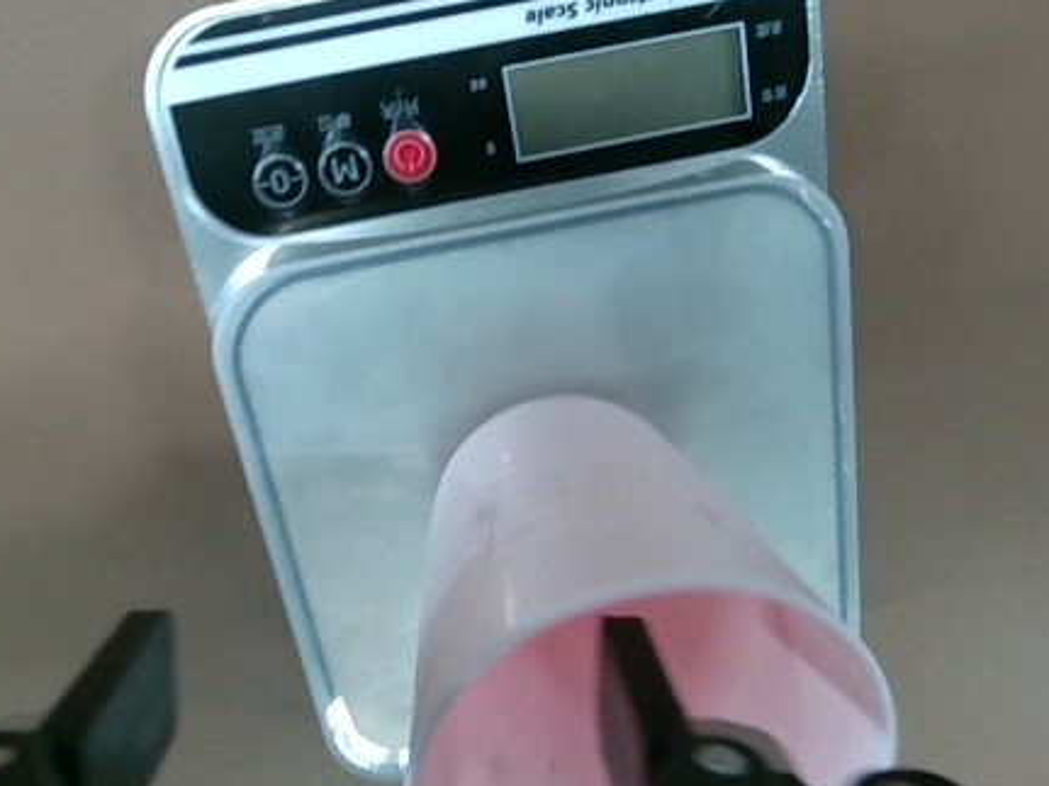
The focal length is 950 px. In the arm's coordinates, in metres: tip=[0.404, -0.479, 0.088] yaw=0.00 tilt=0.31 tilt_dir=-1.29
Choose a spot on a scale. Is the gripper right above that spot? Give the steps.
Scale: at (483, 183)
Spot straight below the gripper: (386, 654)
Gap right in the picture ≈ 0.028 m
Gap up in the picture ≈ 0.063 m
Picture right, in the arm's axes = (cos(yaw), sin(yaw)) = (cos(0.00), sin(0.00)) = (1.000, 0.000)
Picture up, in the arm's axes = (-sin(yaw), cos(yaw)) = (0.000, 1.000)
Move = gap right × picture right + gap up × picture up = 0.028 × (1.000, 0.000) + 0.063 × (0.000, 1.000) = (0.028, 0.063) m
New position = tip + move = (0.404, -0.479) + (0.028, 0.063) = (0.432, -0.416) m
Length of the move = √(0.028² + 0.063²) = 0.069 m
Lined up (within 0.02 m)? 0.069 ≥ 0.02, so no
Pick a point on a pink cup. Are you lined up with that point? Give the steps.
Pink cup: at (570, 517)
Spot straight below the gripper: (386, 654)
Gap right in the picture ≈ 0.033 m
Gap up in the picture ≈ 0.021 m
Picture right, in the arm's axes = (cos(yaw), sin(yaw)) = (cos(0.00), sin(0.00)) = (1.000, 0.000)
Picture up, in the arm's axes = (-sin(yaw), cos(yaw)) = (0.000, 1.000)
Move = gap right × picture right + gap up × picture up = 0.033 × (1.000, 0.000) + 0.021 × (0.000, 1.000) = (0.033, 0.021) m
New position = tip + move = (0.404, -0.479) + (0.033, 0.021) = (0.437, -0.458) m
Length of the move = √(0.033² + 0.021²) = 0.039 m
Lined up (within 0.02 m)? 0.039 ≥ 0.02, so no
